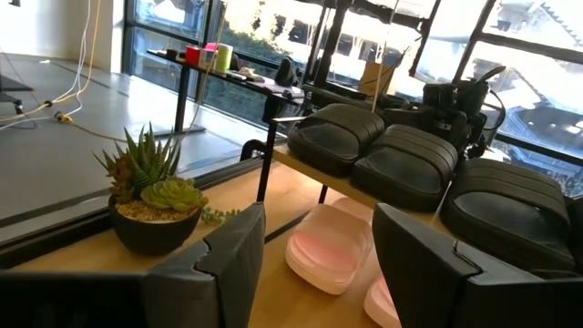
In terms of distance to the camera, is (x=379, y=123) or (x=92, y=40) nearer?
(x=379, y=123)

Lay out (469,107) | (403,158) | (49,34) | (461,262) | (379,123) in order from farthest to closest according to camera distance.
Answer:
(49,34) > (469,107) > (379,123) > (403,158) > (461,262)

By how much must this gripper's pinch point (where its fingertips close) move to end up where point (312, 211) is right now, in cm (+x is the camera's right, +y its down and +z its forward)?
(1.8, 4.9, 33.6)

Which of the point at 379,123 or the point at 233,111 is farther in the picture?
the point at 233,111

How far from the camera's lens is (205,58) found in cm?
242.4

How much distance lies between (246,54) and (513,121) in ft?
9.947

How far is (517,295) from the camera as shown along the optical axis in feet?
0.158

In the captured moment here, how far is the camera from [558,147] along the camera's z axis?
2.773 m

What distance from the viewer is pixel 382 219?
102mm

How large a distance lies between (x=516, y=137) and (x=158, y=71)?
4.622 m

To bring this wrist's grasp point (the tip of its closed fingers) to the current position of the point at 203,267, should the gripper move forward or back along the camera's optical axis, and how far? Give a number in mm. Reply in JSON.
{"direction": "back", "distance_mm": 48}

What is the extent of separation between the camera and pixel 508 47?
2749 mm

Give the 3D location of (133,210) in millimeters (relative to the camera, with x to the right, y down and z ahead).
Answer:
(-171, 46, 311)

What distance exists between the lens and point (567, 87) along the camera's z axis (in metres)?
2.642

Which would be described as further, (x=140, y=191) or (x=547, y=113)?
(x=547, y=113)

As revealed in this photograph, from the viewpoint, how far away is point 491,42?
2.789 m

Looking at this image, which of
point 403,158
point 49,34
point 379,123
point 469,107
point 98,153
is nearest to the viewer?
point 403,158

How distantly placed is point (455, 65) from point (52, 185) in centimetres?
347.6

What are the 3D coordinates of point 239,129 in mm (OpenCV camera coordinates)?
(-717, -483, 3844)

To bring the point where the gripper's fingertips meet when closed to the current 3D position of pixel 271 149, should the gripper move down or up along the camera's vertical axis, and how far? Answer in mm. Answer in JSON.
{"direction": "up", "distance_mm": 38}

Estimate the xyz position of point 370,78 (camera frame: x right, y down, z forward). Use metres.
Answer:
(0.324, -0.374, 1.246)

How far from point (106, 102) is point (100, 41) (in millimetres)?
1337

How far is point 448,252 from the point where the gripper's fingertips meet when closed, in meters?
0.048

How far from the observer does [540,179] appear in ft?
0.923

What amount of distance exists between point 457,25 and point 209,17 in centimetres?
287.3

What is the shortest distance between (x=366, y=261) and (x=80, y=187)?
2077 millimetres

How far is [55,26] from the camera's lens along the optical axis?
3843 mm
